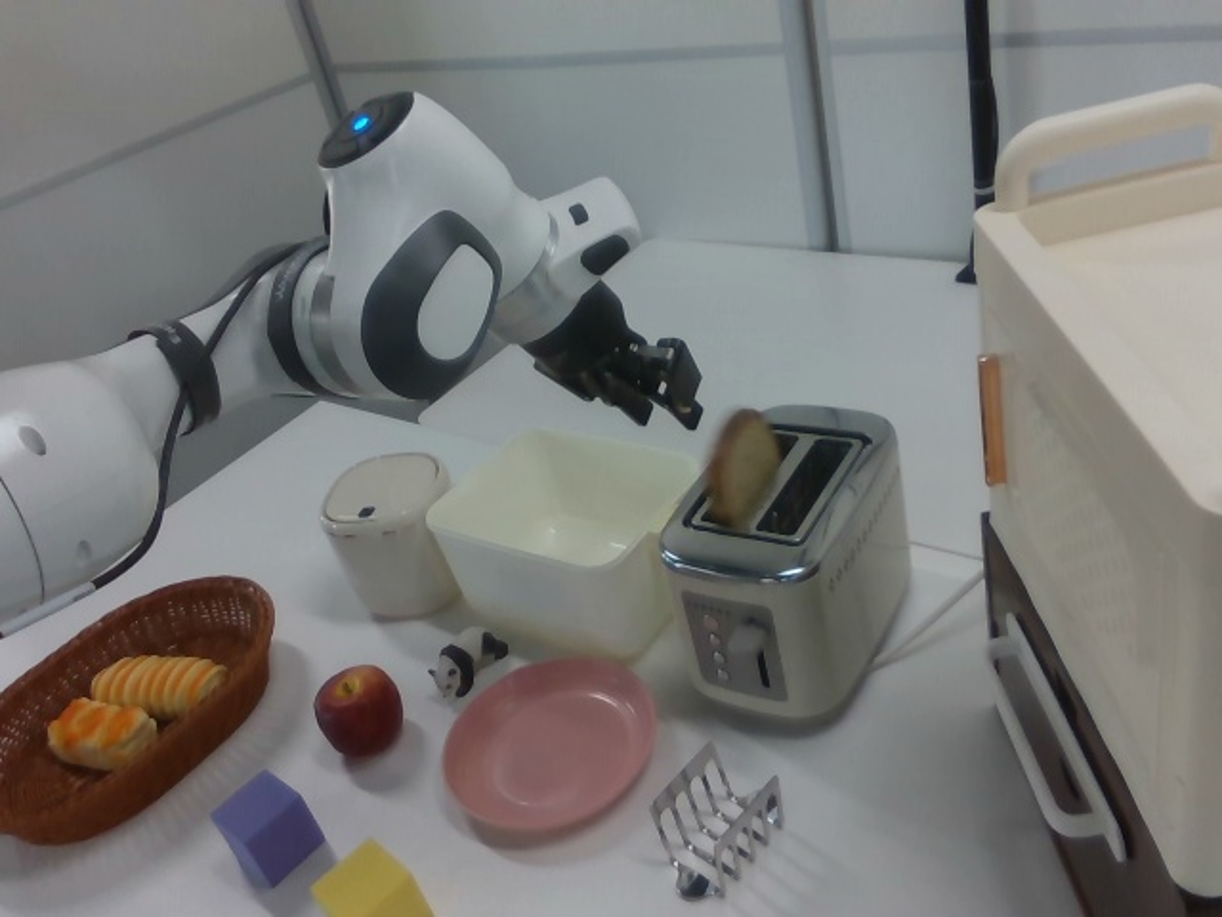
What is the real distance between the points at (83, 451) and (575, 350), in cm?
36.6
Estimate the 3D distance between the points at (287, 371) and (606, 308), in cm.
22.3
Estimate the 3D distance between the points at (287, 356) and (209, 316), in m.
0.05
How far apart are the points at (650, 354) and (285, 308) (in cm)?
26.0
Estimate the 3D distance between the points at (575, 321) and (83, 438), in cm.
35.6
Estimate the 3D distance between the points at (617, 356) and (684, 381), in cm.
5.3
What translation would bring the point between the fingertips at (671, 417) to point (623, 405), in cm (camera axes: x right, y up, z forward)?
-3.9, 0.9, -0.9
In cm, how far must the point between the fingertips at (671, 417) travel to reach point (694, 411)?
4.1
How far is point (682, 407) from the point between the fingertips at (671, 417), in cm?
4.6
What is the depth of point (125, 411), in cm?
55.0
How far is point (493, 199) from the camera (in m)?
0.71
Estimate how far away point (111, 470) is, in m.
0.53
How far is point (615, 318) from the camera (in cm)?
82.0
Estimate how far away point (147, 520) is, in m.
0.56
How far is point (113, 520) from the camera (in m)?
0.53
